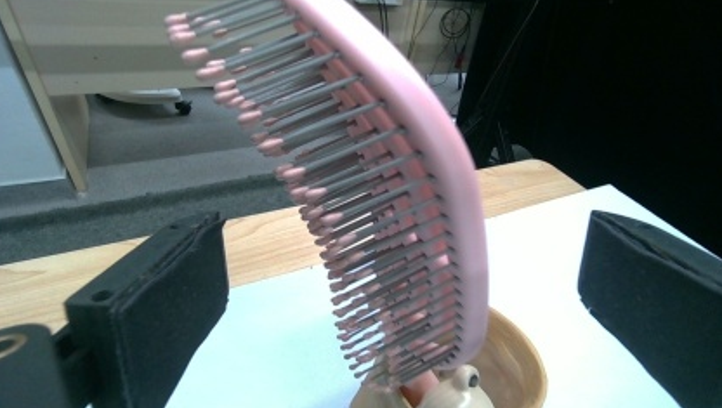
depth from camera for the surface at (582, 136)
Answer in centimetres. 124 cm
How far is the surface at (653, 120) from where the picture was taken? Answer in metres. 1.00 m
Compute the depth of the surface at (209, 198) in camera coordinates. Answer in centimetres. 127 cm
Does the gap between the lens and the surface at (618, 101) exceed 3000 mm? No
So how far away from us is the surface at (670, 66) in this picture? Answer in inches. 37 in
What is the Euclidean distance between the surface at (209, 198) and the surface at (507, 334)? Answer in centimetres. 123 cm
